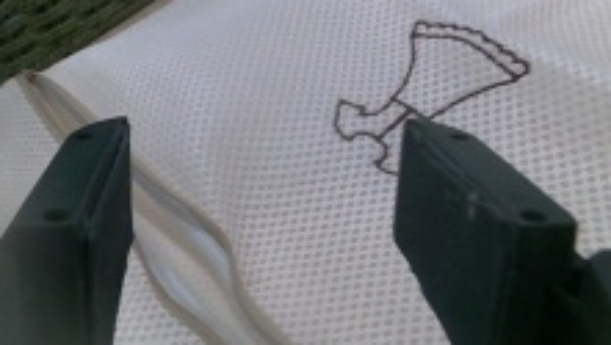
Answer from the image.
depth check: the surface at (103, 131) beyond the drawing seen at (432, 89)? (yes/no) Answer: No
Does the zipper seen at (181, 241) appear closer to the camera than the surface at (189, 20) in this picture? (yes/no) Answer: Yes
whats closer to the camera the surface at (440, 233) or the surface at (158, 142) Answer: The surface at (440, 233)
Has the surface at (338, 222) got more than 17 centimeters of space between it and the camera? (yes/no) Answer: Yes
Pick the farther one: the surface at (142, 172) or the surface at (87, 227). Answer: The surface at (142, 172)
Estimate the real-world distance between the drawing seen at (432, 89) and the zipper seen at (181, 241). Answer: 11.8 centimeters
How far apart, point to point, are the surface at (158, 142) and the surface at (87, 227)? Answer: 17.9 centimeters
Not the pixel distance, the real one: how far is the surface at (440, 233) from the surface at (189, 20)? Answer: 26.2 centimeters
